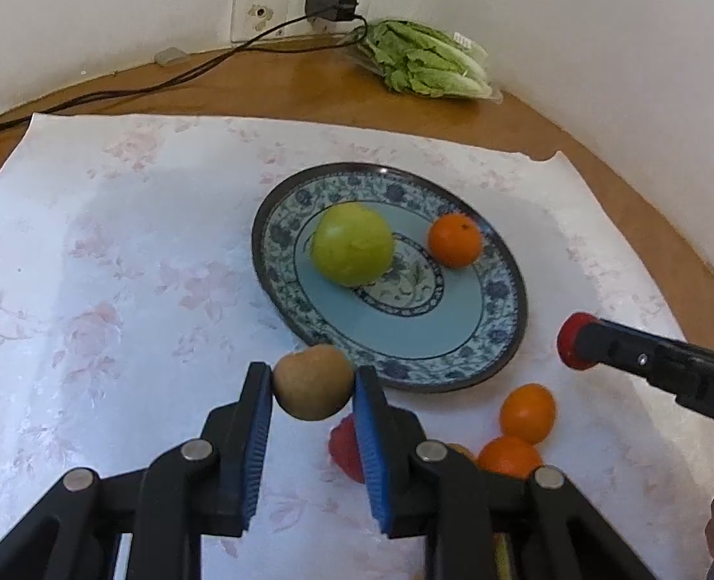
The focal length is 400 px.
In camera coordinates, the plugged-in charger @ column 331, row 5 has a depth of 42.8 centimetres.
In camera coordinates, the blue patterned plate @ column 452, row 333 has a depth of 22.1 centimetres.
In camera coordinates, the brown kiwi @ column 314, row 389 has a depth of 11.0 centimetres.
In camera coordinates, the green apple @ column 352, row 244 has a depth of 19.4 centimetres.
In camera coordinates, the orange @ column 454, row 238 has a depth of 23.8 centimetres.
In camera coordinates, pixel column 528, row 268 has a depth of 28.8 centimetres.
